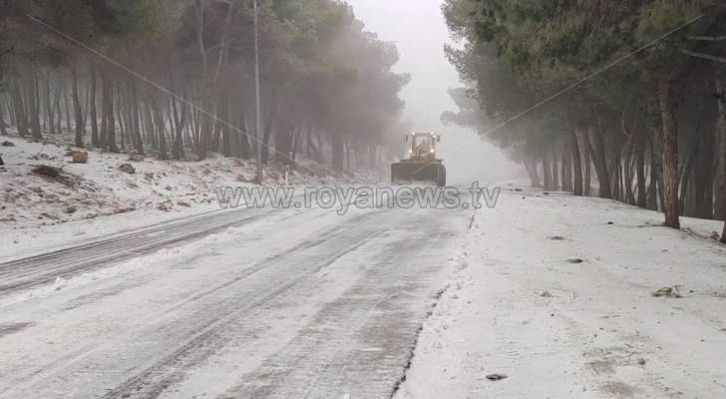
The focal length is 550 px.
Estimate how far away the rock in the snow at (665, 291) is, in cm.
574.6
